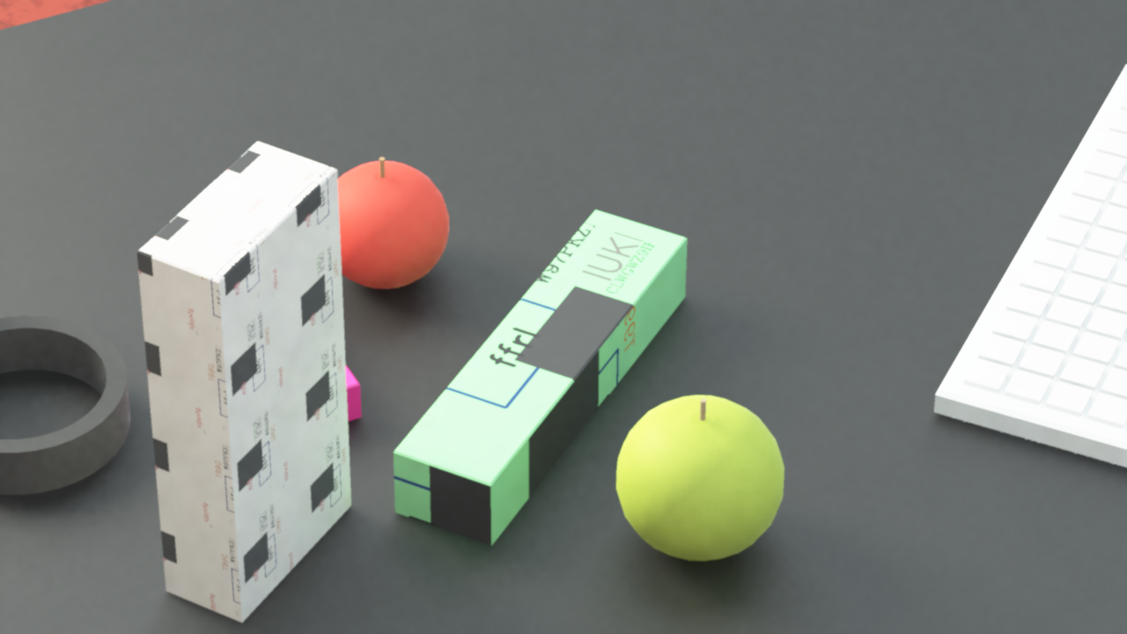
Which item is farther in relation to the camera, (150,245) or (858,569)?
(858,569)

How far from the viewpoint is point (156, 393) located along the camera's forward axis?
4.715 ft

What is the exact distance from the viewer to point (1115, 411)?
1.575m

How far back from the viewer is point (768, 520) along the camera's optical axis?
150.3cm

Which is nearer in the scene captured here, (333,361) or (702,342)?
(333,361)

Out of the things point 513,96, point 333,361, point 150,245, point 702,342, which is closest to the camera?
point 150,245

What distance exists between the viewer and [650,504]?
1491 mm

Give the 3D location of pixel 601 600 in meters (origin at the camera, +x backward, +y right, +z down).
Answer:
(-1.505, 0.016, 0.118)

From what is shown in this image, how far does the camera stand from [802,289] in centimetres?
166.9

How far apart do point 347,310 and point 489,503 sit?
17.5 cm

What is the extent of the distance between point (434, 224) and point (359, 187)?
3.8cm

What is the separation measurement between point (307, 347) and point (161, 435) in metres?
0.069

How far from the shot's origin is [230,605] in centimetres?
149.0

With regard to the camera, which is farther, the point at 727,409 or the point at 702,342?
the point at 702,342

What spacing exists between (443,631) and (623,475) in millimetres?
99

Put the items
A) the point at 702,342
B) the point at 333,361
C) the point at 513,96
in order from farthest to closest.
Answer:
the point at 513,96 → the point at 702,342 → the point at 333,361

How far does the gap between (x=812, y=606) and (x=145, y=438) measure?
30.5cm

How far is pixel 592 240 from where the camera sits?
1.638 meters

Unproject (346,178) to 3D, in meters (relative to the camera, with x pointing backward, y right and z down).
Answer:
(-1.648, -0.099, -0.063)

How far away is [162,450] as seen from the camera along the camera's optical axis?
1456 mm

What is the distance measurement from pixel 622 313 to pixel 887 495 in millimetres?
144

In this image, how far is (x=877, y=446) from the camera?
5.191 feet

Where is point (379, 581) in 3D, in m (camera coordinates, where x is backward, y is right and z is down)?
(-1.513, -0.077, 0.111)
